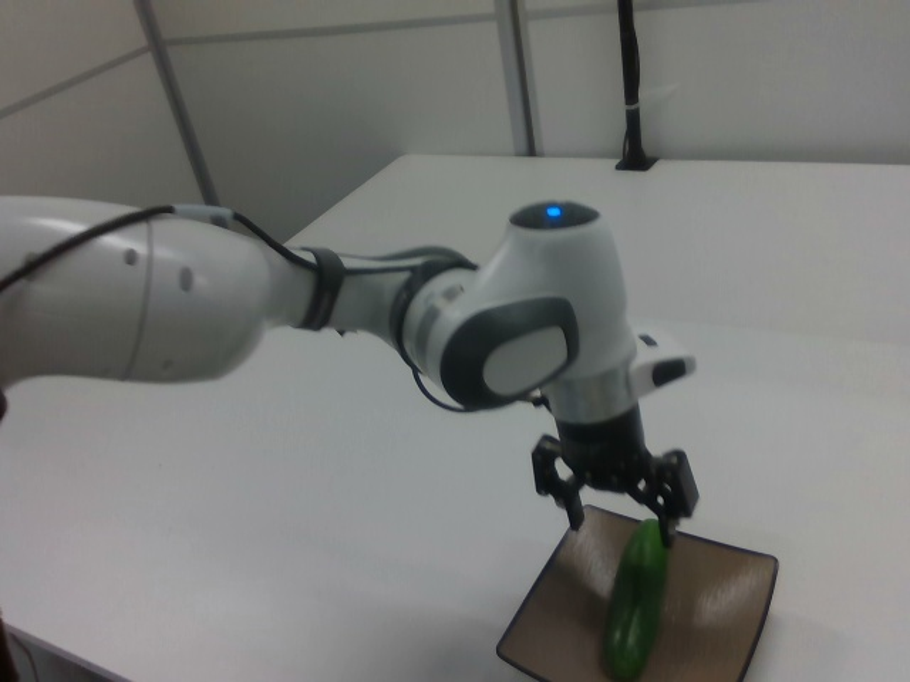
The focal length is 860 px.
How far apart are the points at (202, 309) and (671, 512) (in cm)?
46.6
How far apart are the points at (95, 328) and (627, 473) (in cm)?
46.9
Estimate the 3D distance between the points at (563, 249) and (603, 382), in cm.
12.3
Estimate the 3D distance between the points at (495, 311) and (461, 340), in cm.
3.2
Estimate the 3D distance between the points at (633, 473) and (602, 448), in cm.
5.3
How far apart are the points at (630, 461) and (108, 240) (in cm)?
46.9
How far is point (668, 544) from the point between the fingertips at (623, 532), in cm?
5.0
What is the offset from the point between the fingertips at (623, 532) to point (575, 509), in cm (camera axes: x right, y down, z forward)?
-4.6, -2.0, 0.7
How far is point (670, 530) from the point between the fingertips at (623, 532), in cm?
5.5
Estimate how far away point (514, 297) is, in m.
0.630
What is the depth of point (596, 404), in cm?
70.0
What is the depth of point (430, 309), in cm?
65.0
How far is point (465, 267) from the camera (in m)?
0.687
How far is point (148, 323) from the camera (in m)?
0.496
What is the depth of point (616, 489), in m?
0.785
